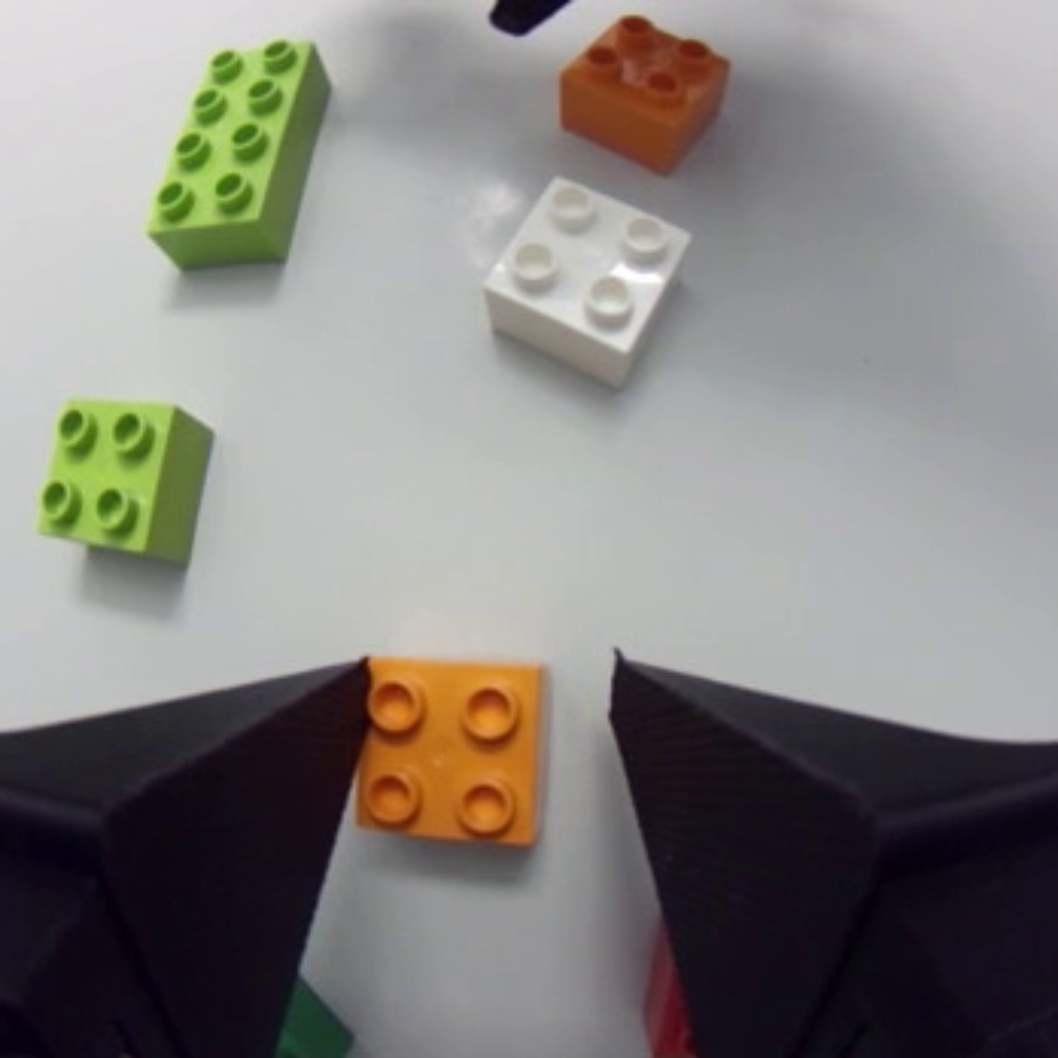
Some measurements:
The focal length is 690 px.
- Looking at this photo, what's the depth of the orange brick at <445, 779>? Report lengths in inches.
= 4.3
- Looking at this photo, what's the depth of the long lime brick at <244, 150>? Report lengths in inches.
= 5.5
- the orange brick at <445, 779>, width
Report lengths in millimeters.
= 30
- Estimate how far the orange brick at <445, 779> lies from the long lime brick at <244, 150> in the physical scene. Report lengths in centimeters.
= 14.1
